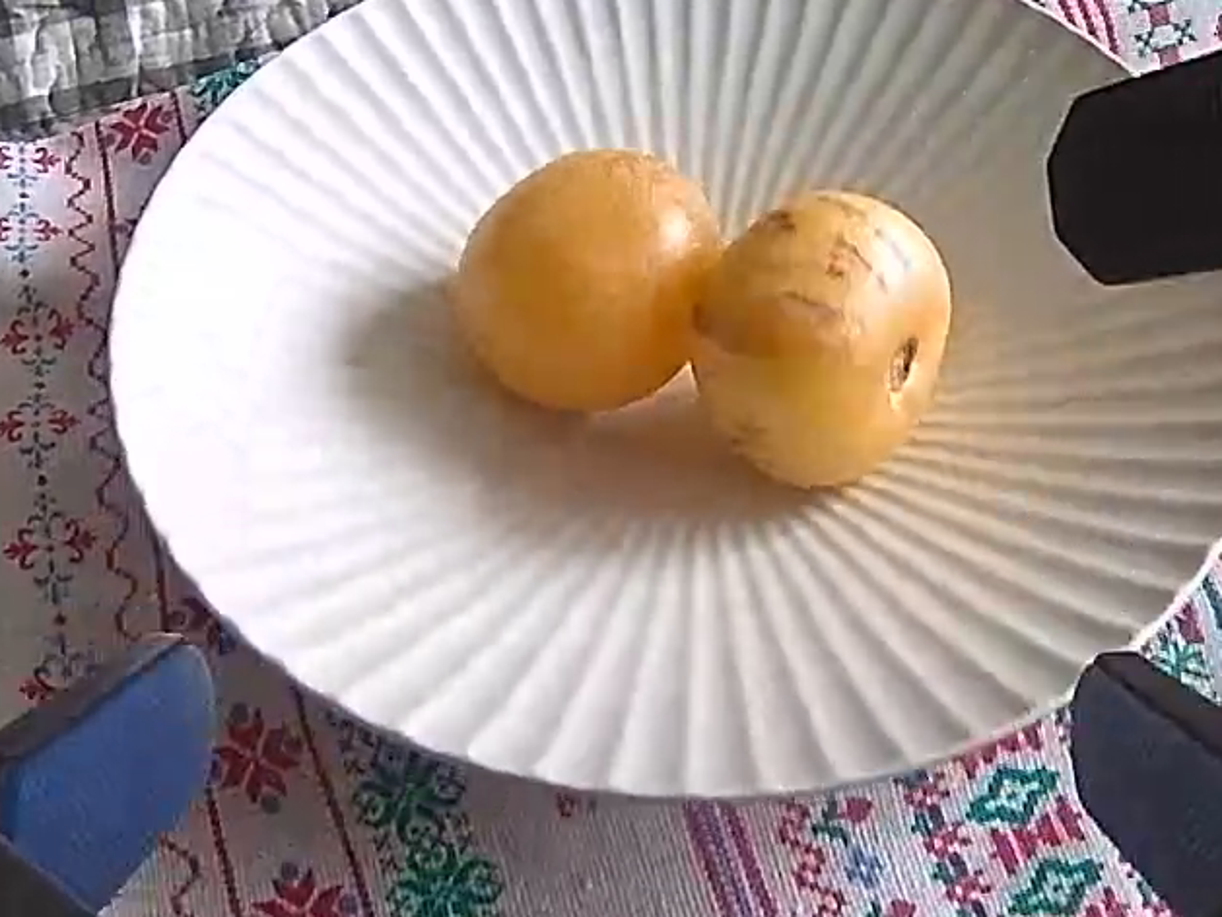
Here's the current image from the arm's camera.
Input: If an opening were sized for the rounder fruit seen at (581, 276) but the white ribbed plate seen at (339, 239) needed to pass through, would it be too narrow or too wide?
Output: Too narrow.
Input: If a lidar swept both from the same distance, which of the white ribbed plate seen at (339, 239) or the rounder fruit seen at (581, 276) would it hit with fewer beams?
Output: The rounder fruit.
